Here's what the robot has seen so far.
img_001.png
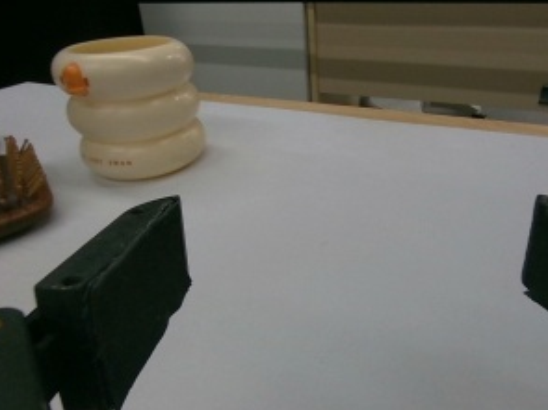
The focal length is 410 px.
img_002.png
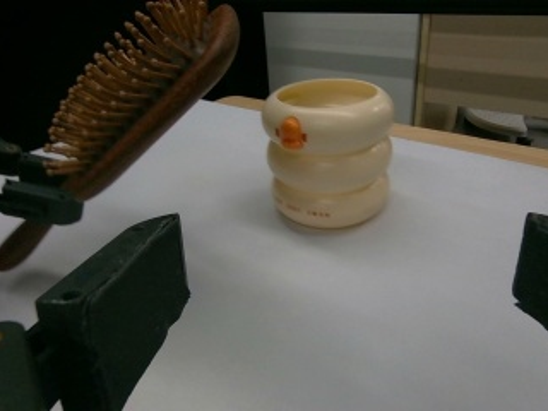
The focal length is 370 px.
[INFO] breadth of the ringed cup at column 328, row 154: 10 cm
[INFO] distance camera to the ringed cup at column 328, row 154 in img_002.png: 26 cm
